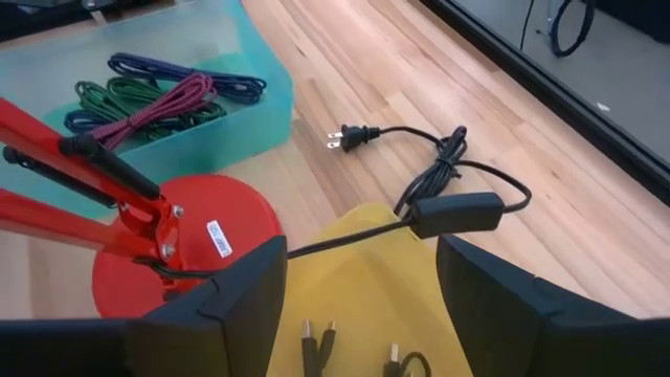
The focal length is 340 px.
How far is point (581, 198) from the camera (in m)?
0.313
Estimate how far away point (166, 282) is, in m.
0.224
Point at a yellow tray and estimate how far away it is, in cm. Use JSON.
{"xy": [363, 284], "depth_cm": 26.9}
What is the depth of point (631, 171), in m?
0.326
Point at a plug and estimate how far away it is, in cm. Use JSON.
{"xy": [354, 135], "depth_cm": 33.0}
